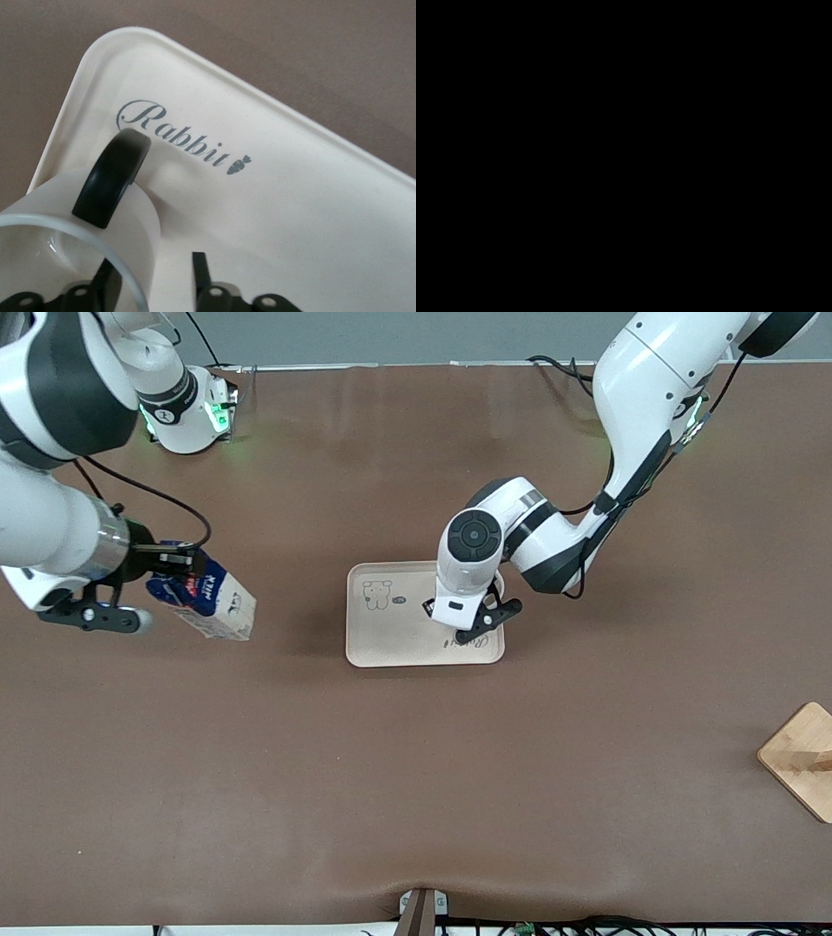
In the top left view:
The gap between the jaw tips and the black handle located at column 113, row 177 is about 7.5 cm.
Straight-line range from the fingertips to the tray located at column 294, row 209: 9.9 cm.
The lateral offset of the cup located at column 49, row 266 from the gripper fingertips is 7.6 cm to the left.
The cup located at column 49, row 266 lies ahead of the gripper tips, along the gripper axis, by 3.9 cm.
